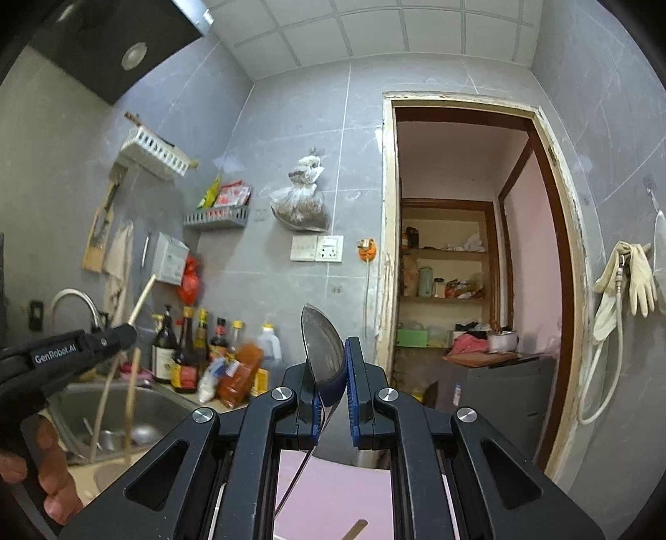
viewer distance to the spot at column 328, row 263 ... 0.795 metres.
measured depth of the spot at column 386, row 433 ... 0.064 metres.
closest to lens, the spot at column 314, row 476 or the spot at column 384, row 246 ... The spot at column 314, row 476.
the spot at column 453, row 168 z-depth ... 1.894 metres.
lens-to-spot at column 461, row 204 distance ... 1.915 metres.
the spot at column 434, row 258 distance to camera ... 2.021 metres.
